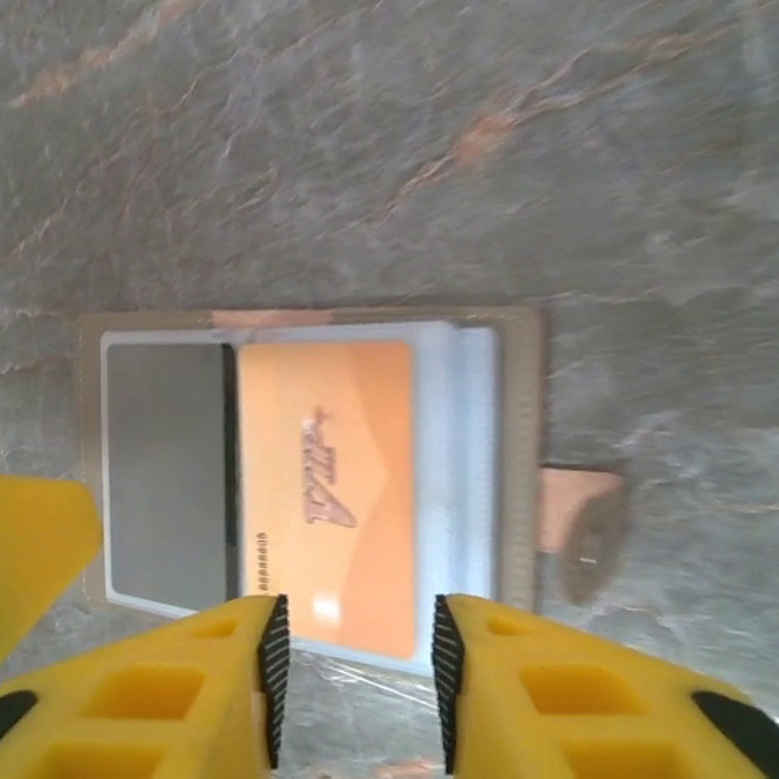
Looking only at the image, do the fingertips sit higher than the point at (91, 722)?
Yes.

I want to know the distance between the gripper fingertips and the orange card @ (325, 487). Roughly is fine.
Approximately 9 centimeters.

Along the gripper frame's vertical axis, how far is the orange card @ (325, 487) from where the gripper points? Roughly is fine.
3 centimeters down.

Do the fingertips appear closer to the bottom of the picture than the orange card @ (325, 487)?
Yes.

